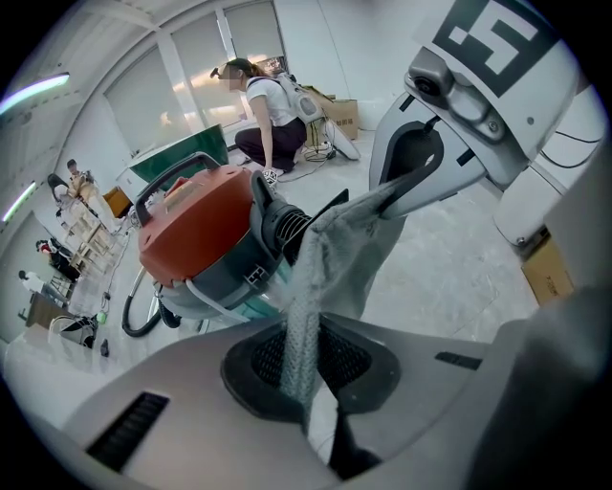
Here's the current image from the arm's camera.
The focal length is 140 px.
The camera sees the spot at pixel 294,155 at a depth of 1.130 m.
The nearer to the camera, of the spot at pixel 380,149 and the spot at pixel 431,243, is the spot at pixel 380,149.
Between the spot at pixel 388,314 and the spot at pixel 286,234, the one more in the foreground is the spot at pixel 286,234.
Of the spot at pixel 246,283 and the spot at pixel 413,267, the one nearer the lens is the spot at pixel 246,283.
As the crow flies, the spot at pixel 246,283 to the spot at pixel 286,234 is 0.089 m.
